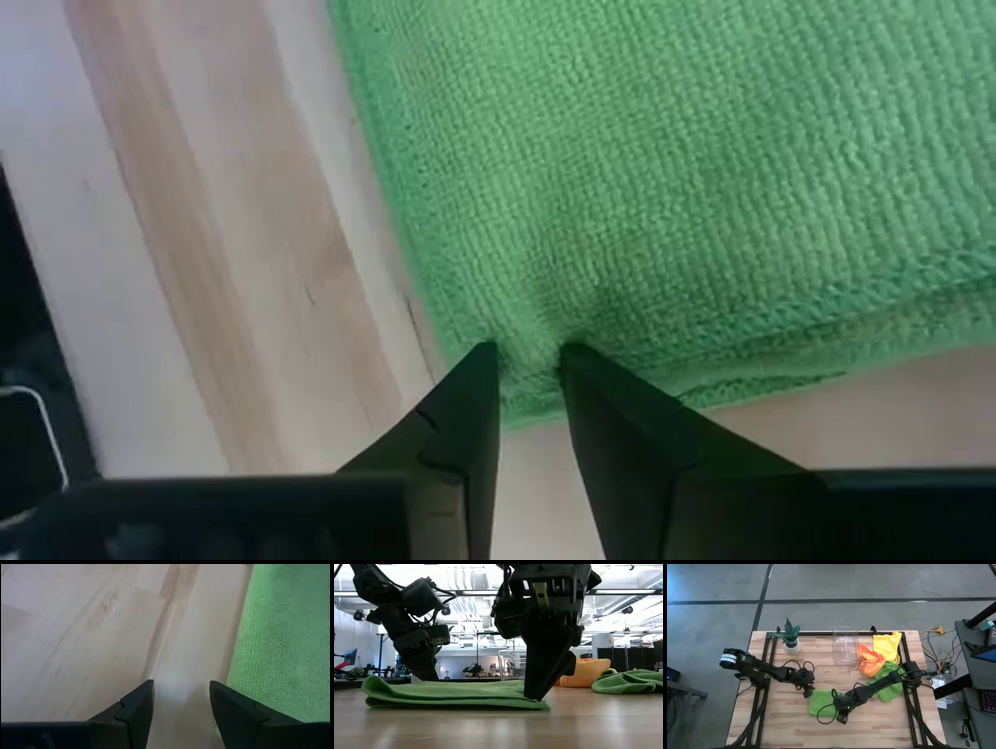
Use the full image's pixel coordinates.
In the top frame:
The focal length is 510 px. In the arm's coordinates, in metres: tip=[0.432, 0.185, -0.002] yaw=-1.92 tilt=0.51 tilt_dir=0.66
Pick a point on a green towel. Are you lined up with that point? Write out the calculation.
Green towel: at (702, 171)
Going straight down, the gripper lands at: (547, 363)
Gap right in the image: about 0.030 m
Gap up in the image: about 0.041 m
Image right, in the arm's axes = (cos(yaw), sin(yaw)) = (cos(-1.92), sin(-1.92)) = (-0.342, -0.940)
Image up, in the arm's axes = (-sin(yaw), cos(yaw)) = (0.940, -0.342)
Move = gap right * image right + gap up * image up = 0.030 * (-0.342, -0.940) + 0.041 * (0.940, -0.342) = (0.028, -0.042) m
Target = tip + move = (0.432, 0.185) + (0.028, -0.042) = (0.460, 0.143) m
Length of the move = sqrt(0.028^2 + (-0.042)^2) = 0.050 m
Lined up (within 0.02 m)? 0.050 >= 0.02, so no
